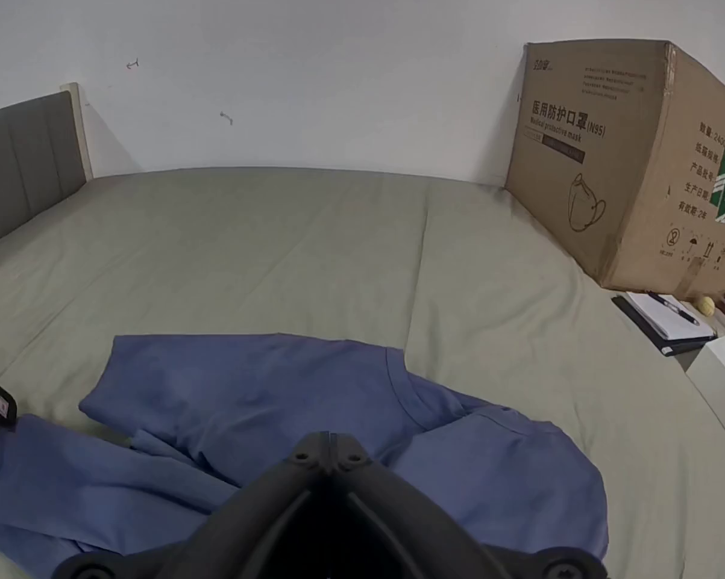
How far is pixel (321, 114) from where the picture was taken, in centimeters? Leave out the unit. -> 96.4
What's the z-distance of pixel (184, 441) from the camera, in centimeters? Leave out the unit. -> 24.9
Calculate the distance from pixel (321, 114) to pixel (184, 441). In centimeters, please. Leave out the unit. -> 98.1
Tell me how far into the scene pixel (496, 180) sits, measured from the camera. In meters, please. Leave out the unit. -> 1.091
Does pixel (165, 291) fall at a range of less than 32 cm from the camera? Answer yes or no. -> no
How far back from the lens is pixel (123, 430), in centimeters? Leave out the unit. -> 25.3
